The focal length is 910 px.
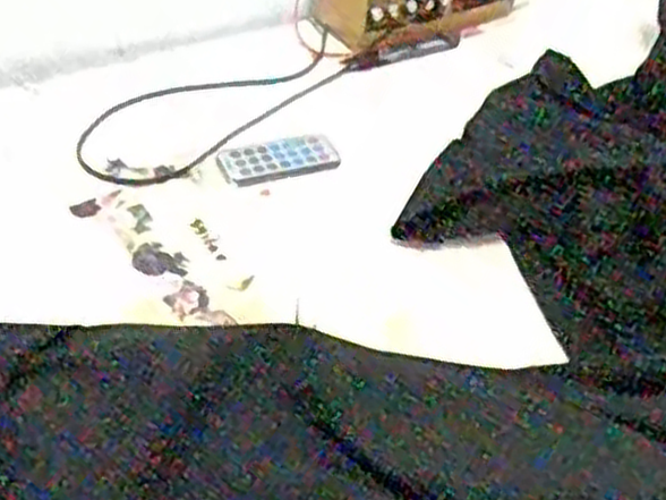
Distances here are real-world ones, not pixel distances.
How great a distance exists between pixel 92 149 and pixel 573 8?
0.478 meters

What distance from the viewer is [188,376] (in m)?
0.448

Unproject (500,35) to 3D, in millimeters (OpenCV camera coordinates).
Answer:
(148, -190, 817)

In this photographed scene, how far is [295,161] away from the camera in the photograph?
0.651 metres

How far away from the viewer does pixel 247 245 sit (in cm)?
58.8

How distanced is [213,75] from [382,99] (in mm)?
139

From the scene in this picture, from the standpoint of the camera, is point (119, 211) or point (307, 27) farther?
point (307, 27)

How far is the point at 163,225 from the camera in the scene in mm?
598

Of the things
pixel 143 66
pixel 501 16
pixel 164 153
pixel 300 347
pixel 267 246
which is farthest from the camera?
pixel 501 16

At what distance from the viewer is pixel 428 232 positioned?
23.77 inches

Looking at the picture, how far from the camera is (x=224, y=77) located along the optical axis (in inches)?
29.38

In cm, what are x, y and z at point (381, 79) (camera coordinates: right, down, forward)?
(4.0, -14.0, 75.6)

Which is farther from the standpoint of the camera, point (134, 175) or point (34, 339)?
point (134, 175)

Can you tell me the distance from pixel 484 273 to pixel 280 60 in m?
0.290

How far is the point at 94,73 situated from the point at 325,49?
0.198 meters

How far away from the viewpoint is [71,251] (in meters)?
0.570

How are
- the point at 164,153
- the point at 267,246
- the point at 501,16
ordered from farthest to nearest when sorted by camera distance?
the point at 501,16 > the point at 164,153 > the point at 267,246

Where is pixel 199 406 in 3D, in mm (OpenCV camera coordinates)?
(-64, 76, 441)

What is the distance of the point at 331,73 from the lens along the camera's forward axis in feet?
2.503

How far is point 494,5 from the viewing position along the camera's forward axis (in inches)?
32.84

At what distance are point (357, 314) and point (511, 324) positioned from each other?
0.094 m

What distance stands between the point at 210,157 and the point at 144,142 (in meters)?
0.053
